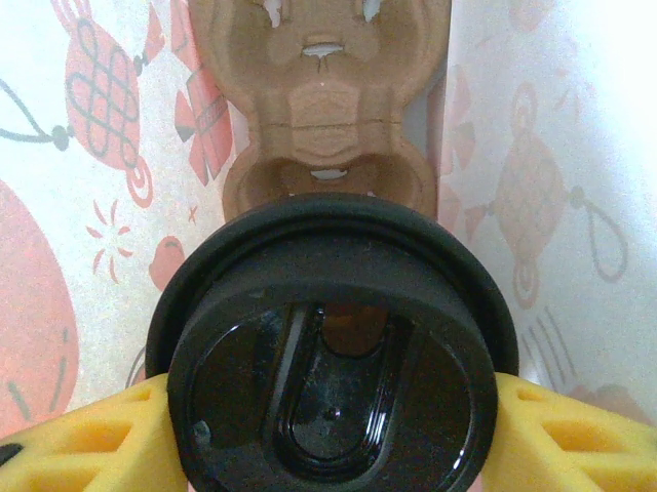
Q1. distance from the spot at pixel (227, 448) to the brown pulp cup carrier located at (323, 103) (metres)? Number only.
A1. 0.15

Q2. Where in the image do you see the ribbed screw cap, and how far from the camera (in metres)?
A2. can't see any ribbed screw cap

Q3. What's the spatial distance between the takeout coffee located at (334, 349) and the spot at pixel (201, 278) (metres)? Number only.
A3. 0.03

